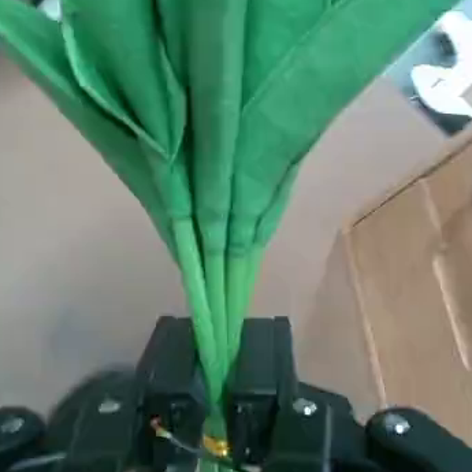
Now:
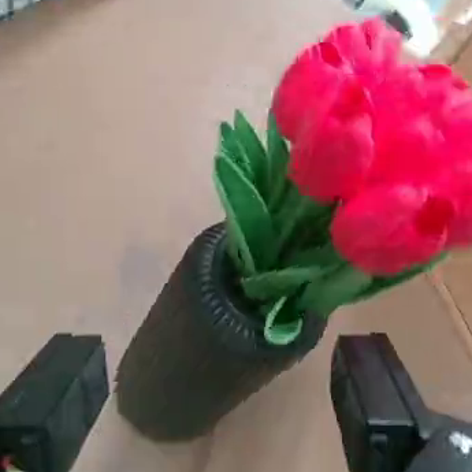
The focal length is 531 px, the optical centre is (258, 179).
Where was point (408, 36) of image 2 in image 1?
[453, 62]
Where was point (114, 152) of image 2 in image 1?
[73, 209]
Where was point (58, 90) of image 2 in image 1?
[31, 136]
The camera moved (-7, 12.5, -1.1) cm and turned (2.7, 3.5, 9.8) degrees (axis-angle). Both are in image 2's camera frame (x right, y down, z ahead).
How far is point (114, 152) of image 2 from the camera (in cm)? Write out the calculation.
Match in image 1: (73, 209)
Lens distortion: small
Without the rotation = (73, 209) rotated by (-2.7, -3.5, -9.8) degrees = (45, 270)
Disparity in y = 270 - 152 = 118 px
Pixels from centre = 270 - 179 = 91 px
Depth = (focal length * move down - pixels from centre * move ahead) / disparity = (531 * 12.5 - 91 * (-1.1)) / 118 = (6637.5 - (-100.1)) / 118 = 6737.6 / 118 = 57.1 cm
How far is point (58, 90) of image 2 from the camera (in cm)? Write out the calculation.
Match in image 1: (31, 136)
Lens distortion: small
Without the rotation = (31, 136) rotated by (-2.7, -3.5, -9.8) degrees = (-10, 203)
Disparity in y = 203 - 90 = 113 px
Pixels from centre = 203 - 179 = 24 px
Depth = (focal length * move down - pixels from centre * move ahead) / disparity = (531 * 12.5 - 24 * (-1.1)) / 113 = (6637.5 - (-26.4)) / 113 = 6663.9 / 113 = 59.0 cm
